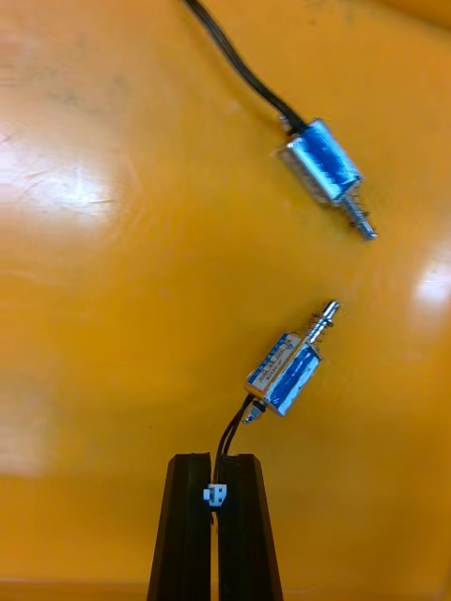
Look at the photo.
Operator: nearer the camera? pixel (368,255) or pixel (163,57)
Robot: pixel (163,57)
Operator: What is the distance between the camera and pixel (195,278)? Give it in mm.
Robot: ~149 millimetres
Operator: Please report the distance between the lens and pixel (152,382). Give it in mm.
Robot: ~154 millimetres
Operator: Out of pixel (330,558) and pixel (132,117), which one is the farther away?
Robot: pixel (330,558)
